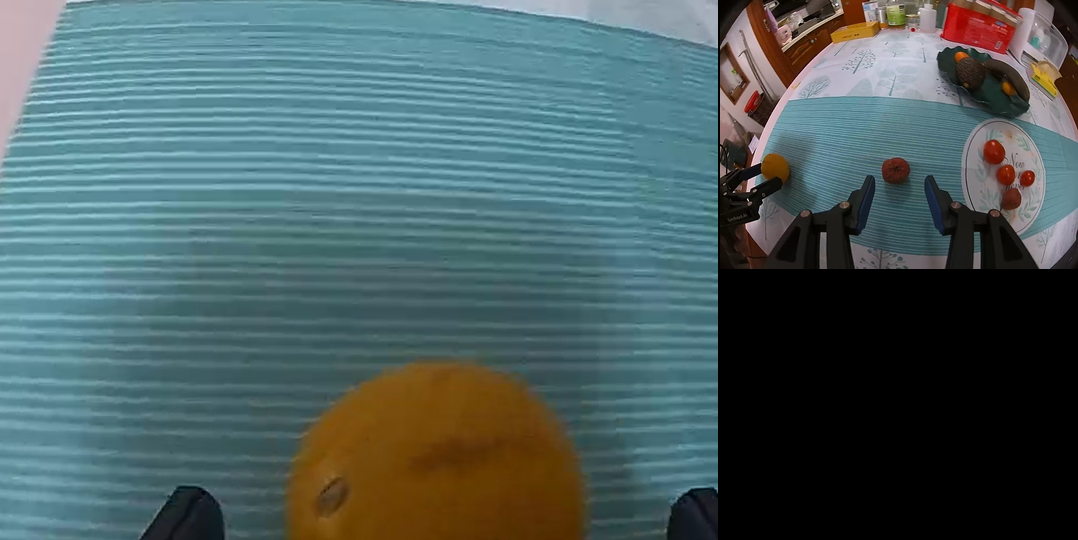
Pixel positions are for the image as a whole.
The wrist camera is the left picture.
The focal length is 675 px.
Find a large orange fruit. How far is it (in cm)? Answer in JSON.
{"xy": [437, 505], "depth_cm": 10.3}
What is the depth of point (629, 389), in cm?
16.6
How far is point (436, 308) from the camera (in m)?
0.167
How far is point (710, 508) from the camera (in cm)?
10.0
